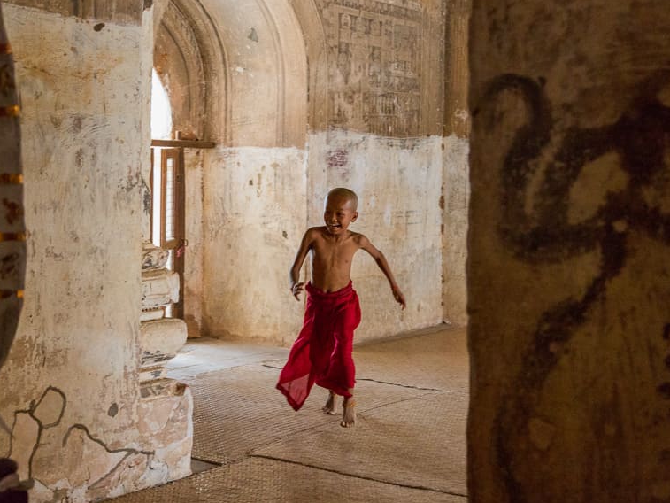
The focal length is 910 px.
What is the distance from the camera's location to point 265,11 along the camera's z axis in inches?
310

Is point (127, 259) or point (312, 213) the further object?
point (312, 213)

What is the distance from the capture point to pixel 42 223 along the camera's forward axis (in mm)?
3860

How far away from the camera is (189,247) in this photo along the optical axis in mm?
8613

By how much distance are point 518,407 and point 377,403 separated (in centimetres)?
459

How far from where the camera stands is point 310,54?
7.89 meters

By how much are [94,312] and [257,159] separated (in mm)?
4364

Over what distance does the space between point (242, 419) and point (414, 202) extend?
3917mm

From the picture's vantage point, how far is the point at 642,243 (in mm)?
1509

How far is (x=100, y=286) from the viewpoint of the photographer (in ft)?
13.4

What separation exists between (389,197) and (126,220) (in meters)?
4.83

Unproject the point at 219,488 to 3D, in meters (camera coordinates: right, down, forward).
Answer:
(-0.56, 1.14, 4.40)

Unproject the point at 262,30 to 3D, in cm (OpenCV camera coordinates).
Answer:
(-64, -194, 803)

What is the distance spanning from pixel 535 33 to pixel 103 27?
9.31 feet

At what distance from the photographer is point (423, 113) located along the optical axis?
29.9ft

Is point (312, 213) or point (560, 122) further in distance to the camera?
point (312, 213)

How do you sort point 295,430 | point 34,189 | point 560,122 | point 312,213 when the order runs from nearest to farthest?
point 560,122
point 34,189
point 295,430
point 312,213

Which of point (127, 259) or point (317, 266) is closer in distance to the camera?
point (127, 259)

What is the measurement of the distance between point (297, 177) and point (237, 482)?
392cm

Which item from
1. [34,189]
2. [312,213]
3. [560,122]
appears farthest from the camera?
[312,213]

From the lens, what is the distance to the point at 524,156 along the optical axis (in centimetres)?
165

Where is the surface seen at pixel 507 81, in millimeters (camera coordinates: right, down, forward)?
(320, -316, 1681)

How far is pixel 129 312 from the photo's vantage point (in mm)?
4194
